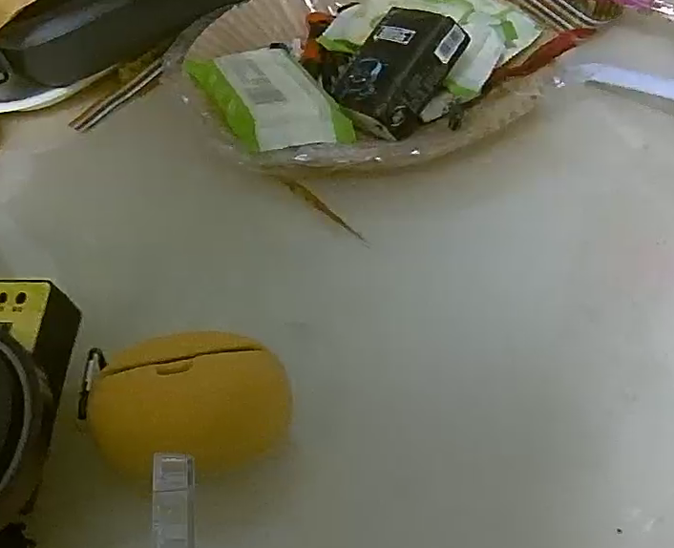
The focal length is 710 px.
Camera-wise, the spot at <299, 508> or the spot at <465, 269>, which is closer?
spot at <299, 508>
Would you say the spot at <146, 150> or the spot at <439, 259> is farther from the camera?
spot at <146, 150>
Let me know the depth of the spot at <596, 429>. [millimetres] Leave out the unit.
258
For this image, determine the depth of the spot at <151, 448>. [millimetres] Leave out the unit.
221
Next, the distance between the spot at <439, 259> and the spot at <245, 400>. [millimetres] Leave out the unit.
135
Range to the spot at <245, 400>? [millimetres] Leave out the unit.
228
